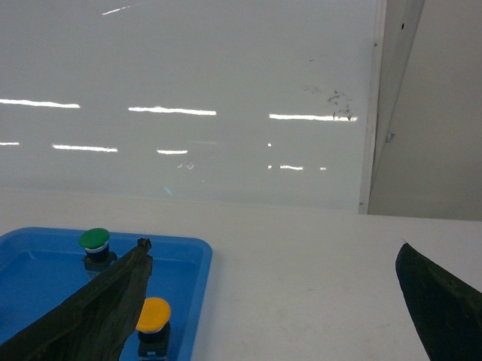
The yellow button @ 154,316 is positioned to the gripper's left.
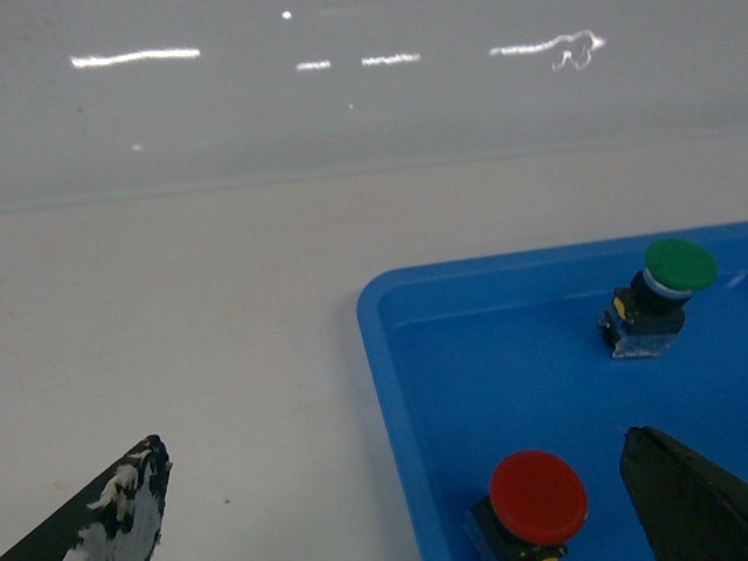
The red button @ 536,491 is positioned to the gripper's right.
